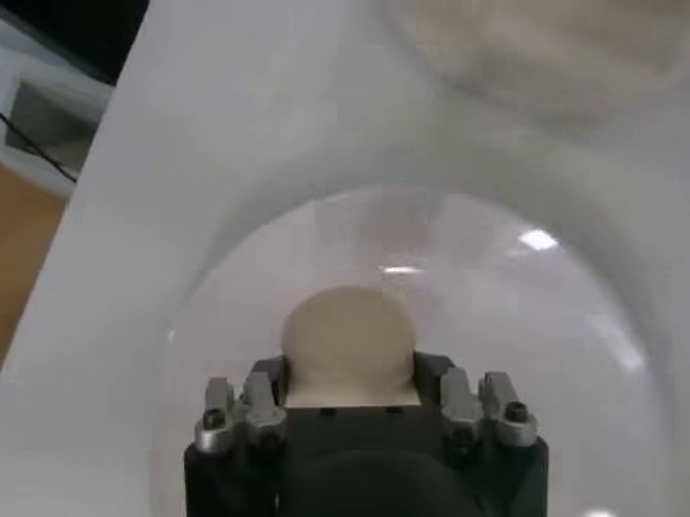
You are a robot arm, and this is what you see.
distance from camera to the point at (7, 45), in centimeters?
81 cm
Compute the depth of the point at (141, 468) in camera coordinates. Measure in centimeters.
29 cm
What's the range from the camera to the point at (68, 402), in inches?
12 in
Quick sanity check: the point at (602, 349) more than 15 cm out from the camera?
yes
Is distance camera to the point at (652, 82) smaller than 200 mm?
no
